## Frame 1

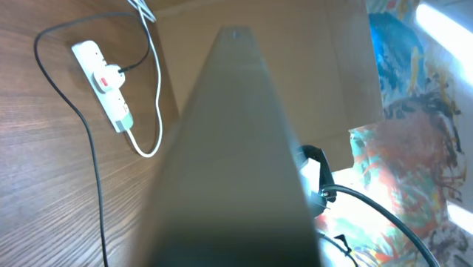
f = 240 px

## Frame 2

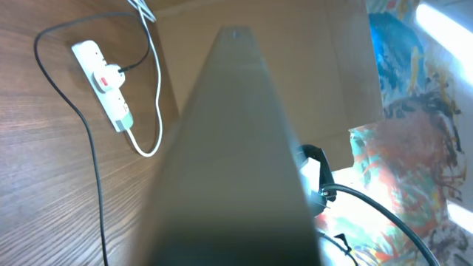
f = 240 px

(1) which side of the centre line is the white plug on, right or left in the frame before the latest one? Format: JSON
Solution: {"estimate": "left"}
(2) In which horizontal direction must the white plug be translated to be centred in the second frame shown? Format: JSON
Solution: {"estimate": "right"}
